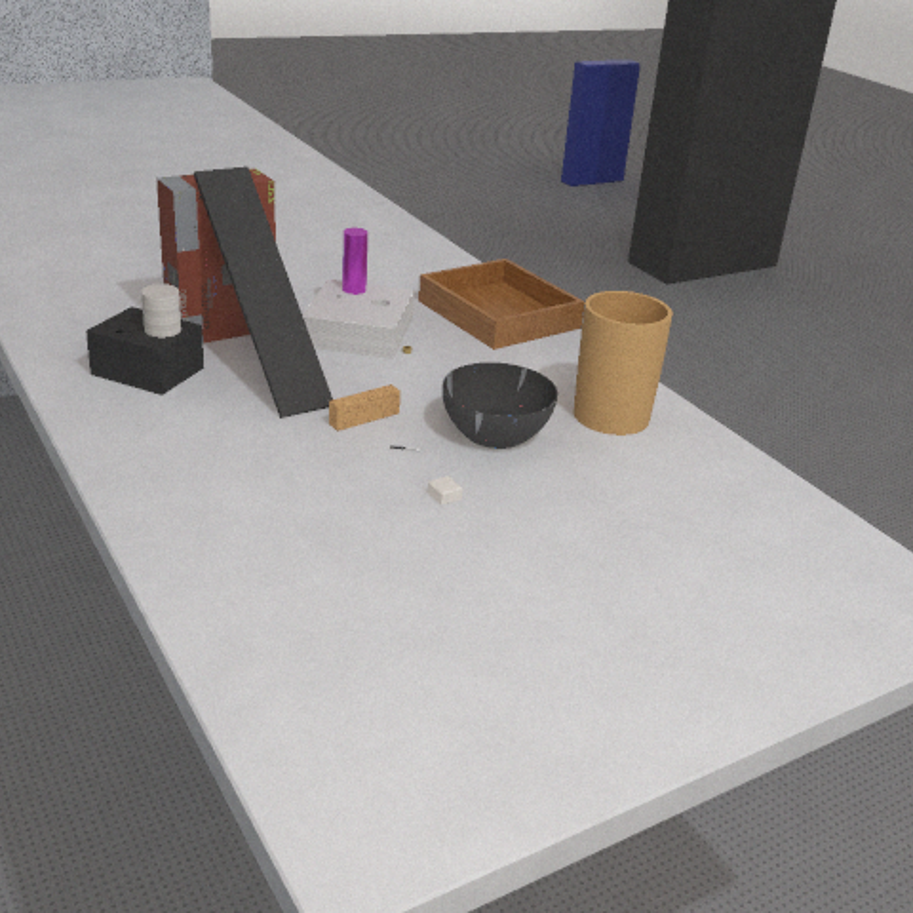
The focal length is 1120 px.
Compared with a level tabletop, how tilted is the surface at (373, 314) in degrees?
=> 3
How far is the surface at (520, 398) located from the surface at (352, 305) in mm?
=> 234
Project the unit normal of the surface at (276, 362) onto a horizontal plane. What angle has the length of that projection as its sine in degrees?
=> 42
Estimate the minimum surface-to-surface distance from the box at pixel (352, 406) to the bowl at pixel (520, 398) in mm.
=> 44
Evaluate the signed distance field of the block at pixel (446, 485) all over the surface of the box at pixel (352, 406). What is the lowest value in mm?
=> 127
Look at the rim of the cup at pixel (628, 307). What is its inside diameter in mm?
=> 73
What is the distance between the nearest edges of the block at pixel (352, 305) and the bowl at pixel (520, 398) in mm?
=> 123
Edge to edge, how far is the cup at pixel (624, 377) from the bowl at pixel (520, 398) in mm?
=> 32
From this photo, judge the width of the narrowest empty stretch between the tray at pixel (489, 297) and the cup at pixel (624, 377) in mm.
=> 136
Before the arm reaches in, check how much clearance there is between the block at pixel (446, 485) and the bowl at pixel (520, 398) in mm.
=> 63
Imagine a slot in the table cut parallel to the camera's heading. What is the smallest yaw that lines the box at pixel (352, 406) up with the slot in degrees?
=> 51
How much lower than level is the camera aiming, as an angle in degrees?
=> 31
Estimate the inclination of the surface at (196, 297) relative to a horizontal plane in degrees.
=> 90
